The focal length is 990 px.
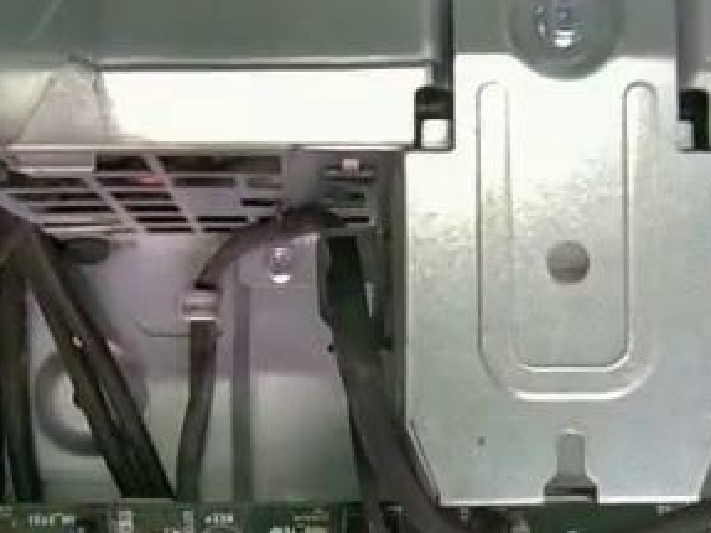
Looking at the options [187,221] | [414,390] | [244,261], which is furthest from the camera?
[244,261]

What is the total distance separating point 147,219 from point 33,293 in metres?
0.040

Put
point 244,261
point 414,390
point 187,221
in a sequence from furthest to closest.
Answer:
point 244,261, point 187,221, point 414,390

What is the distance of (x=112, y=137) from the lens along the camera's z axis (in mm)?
149

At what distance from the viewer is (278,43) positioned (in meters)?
0.151

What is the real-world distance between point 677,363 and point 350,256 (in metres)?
0.055

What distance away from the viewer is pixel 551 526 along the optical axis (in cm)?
22.4

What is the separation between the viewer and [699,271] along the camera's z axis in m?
0.148

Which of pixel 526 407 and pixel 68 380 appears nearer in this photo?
pixel 526 407

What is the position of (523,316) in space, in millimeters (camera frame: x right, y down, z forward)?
(25, 8, 146)

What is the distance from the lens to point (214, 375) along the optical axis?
0.784 ft

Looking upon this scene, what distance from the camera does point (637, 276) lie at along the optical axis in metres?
0.148

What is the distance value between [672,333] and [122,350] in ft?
0.458

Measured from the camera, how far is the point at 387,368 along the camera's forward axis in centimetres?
15.5

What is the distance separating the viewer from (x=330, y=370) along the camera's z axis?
0.239 m

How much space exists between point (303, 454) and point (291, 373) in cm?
2.0

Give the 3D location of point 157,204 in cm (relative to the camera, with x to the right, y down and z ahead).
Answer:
(-3.9, -1.2, 19.6)

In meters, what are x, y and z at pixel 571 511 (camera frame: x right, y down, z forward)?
(0.050, 0.057, 0.224)

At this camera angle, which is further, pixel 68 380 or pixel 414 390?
pixel 68 380

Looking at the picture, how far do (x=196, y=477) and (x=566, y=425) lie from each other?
0.377 feet

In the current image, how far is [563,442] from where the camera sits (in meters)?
0.144

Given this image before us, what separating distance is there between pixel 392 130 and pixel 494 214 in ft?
0.065

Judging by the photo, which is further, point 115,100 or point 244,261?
point 244,261
